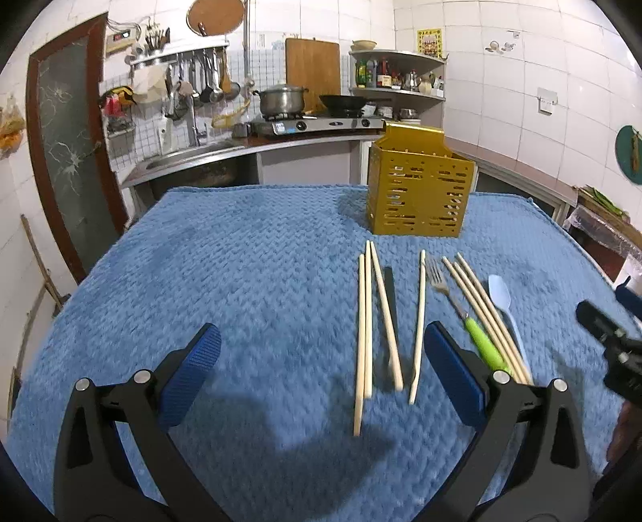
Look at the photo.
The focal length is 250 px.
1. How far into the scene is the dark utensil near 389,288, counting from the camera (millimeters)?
271 mm
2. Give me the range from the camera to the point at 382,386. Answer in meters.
0.178 m
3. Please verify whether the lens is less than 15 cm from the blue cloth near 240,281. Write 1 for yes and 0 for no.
0
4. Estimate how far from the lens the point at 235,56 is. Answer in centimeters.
108.6 cm
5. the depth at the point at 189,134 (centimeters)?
118.9 cm
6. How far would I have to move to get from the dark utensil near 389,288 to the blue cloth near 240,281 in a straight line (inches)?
6.8 in
